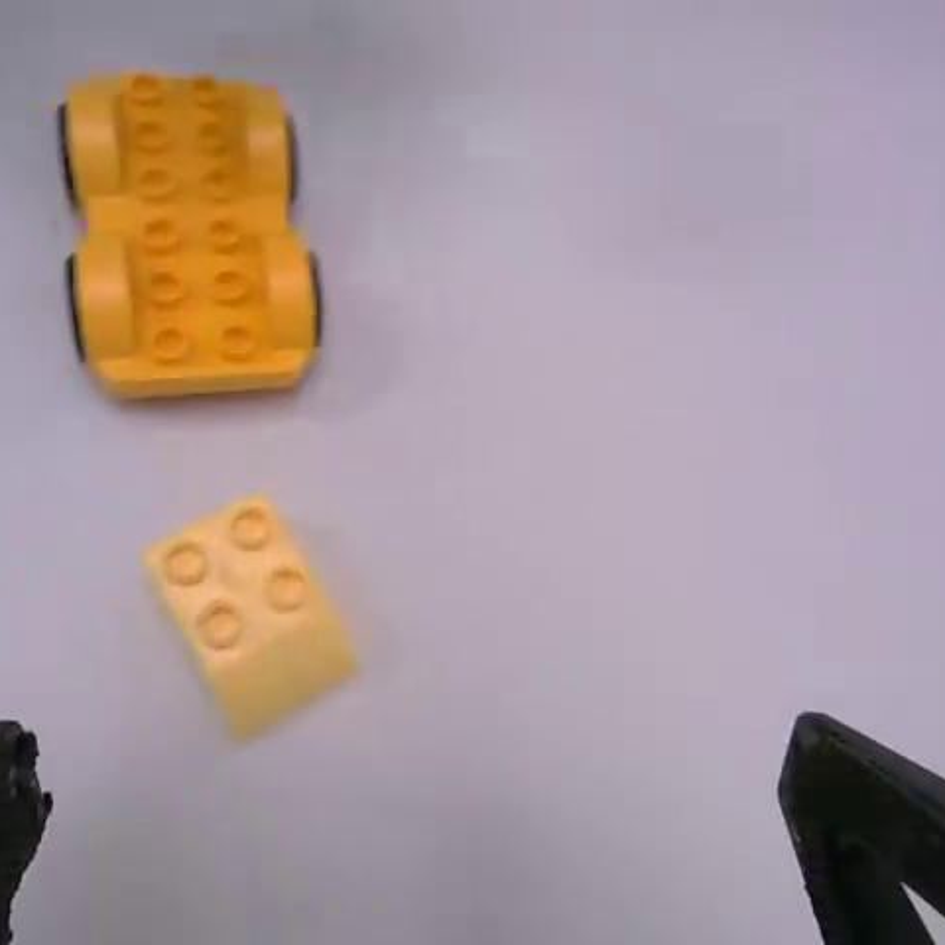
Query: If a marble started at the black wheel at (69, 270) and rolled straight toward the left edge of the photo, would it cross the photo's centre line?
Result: no
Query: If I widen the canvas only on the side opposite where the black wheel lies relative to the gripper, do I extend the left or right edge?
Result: right
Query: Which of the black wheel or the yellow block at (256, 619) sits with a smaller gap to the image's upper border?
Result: the black wheel
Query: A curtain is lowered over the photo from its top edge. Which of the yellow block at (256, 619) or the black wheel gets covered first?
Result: the black wheel
